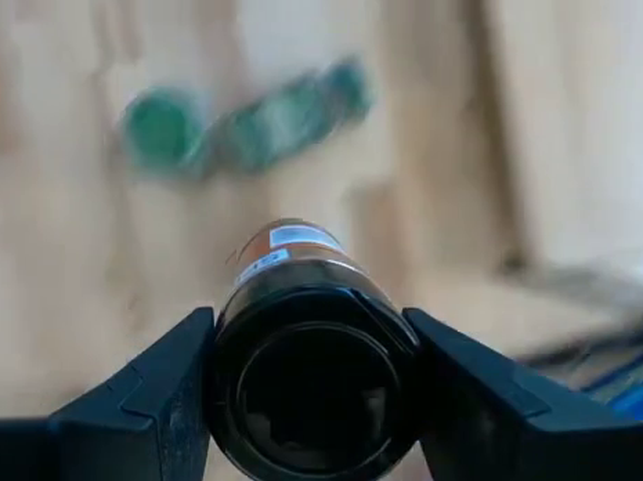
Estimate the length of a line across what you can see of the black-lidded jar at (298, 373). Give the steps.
Actual size ~ 4.2 cm
Endpoints: (219, 443), (385, 297)
Apparent size = sqrt((385 - 219)**2 + (443 - 297)**2) = 221 px
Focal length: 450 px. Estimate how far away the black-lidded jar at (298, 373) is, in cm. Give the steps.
Distance from the camera = focal length * actual size / apparent size = 450 * 4.2 / 221 = 8.6 cm
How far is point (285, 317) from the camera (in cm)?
8.0
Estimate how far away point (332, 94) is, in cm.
30.7
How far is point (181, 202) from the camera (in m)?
0.344
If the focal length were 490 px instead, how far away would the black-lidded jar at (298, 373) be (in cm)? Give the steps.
Distance from the camera = focal length * actual size / apparent size = 490 * 4.2 / 221 = 9.3 cm
